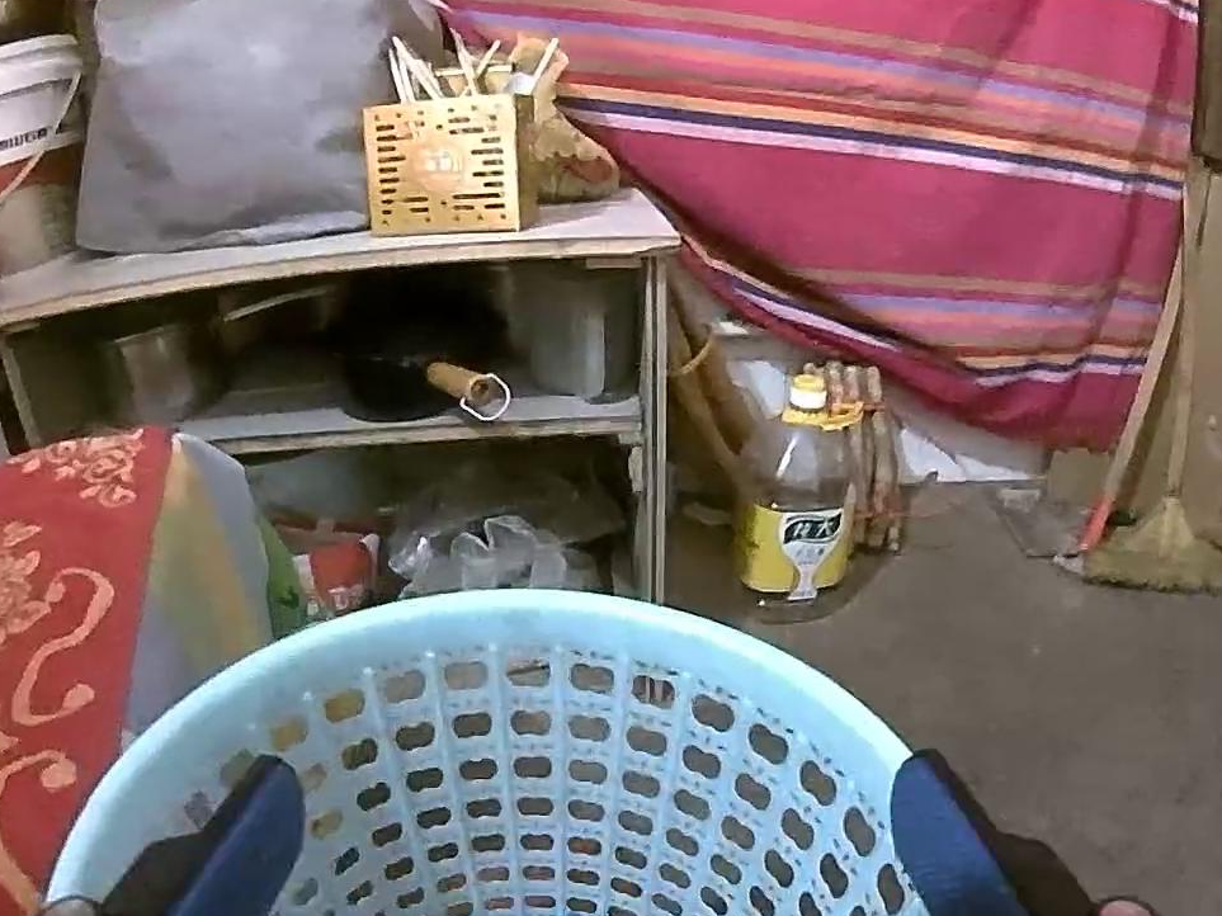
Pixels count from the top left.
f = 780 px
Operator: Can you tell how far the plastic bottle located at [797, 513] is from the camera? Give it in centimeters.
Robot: It's 98.6 cm away.
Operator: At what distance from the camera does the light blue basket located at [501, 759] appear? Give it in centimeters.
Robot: It's about 30.4 cm away.
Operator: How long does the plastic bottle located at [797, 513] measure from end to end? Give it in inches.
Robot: 13.3 in, roughly.
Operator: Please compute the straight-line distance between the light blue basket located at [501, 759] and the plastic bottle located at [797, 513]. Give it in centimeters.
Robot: About 75.5 cm.
